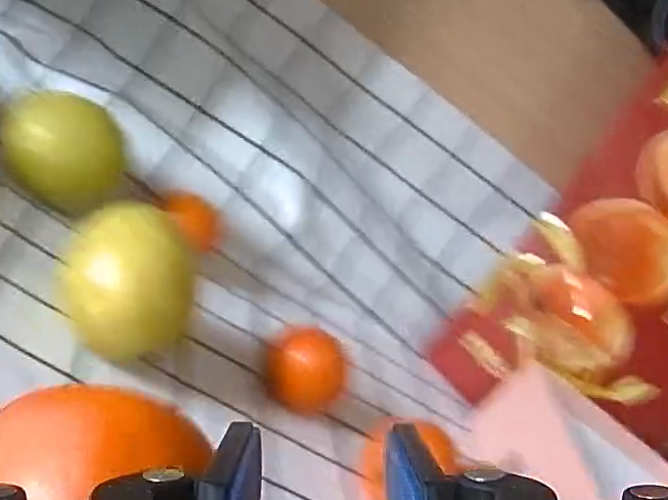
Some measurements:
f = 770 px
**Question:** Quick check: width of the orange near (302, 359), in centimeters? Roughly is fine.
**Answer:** 4 centimetres

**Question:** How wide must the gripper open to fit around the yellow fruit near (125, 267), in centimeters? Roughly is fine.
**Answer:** 6 centimetres

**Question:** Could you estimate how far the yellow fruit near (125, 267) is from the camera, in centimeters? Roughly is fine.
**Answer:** 30 centimetres

